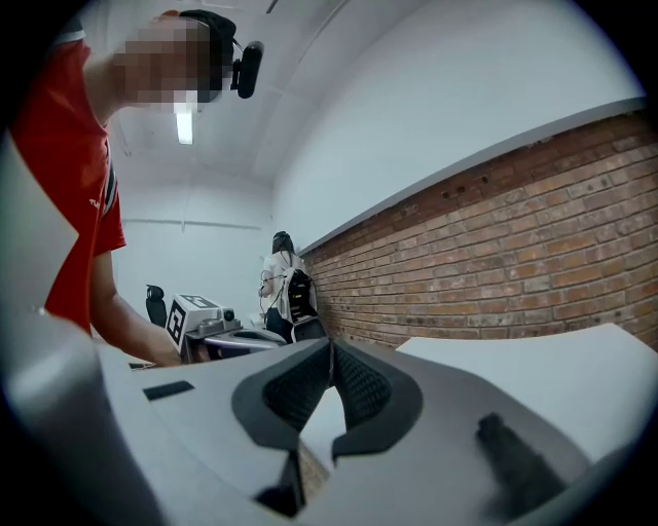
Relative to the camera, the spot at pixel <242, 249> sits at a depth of 234.1 cm.
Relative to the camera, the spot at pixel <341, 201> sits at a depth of 107.4 cm.
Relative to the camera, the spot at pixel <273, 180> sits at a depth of 279.7 cm.
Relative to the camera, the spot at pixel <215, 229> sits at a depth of 212.8 cm.
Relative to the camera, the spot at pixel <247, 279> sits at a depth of 230.1 cm.
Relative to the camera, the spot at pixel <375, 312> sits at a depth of 98.7 cm.
